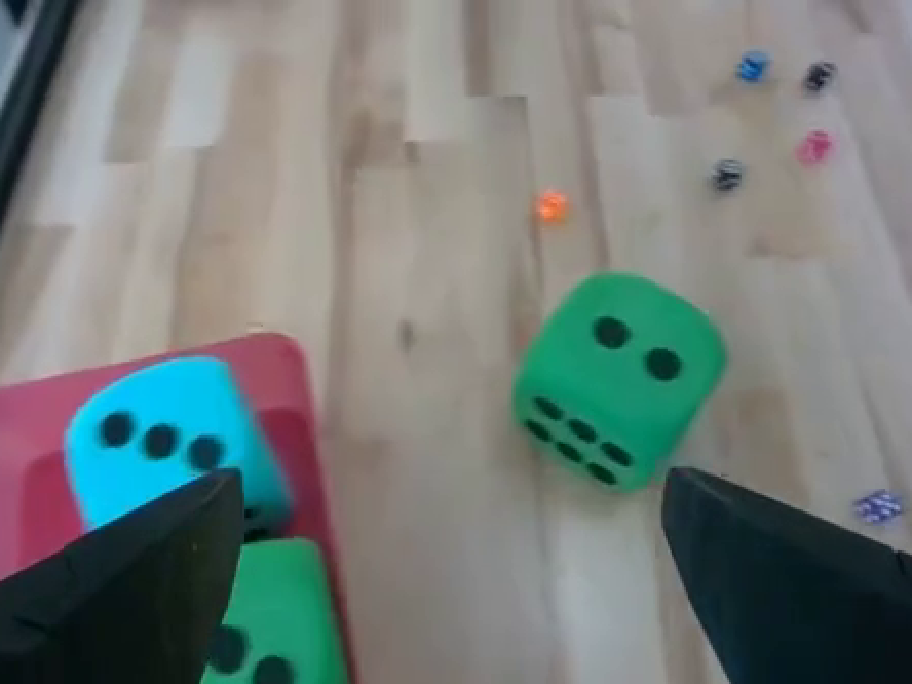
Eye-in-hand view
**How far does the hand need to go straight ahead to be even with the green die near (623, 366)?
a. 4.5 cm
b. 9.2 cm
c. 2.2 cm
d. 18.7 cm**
d

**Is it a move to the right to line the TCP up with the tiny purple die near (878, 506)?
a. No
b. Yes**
b

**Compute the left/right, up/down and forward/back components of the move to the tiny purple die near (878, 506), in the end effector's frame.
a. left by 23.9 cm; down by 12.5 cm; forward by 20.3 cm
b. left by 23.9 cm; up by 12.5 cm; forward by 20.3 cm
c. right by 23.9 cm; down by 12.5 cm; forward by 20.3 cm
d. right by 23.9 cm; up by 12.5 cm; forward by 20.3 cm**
c

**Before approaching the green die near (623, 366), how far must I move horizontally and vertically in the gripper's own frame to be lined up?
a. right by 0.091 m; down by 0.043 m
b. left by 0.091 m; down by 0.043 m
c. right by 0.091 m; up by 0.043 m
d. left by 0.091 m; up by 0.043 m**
a

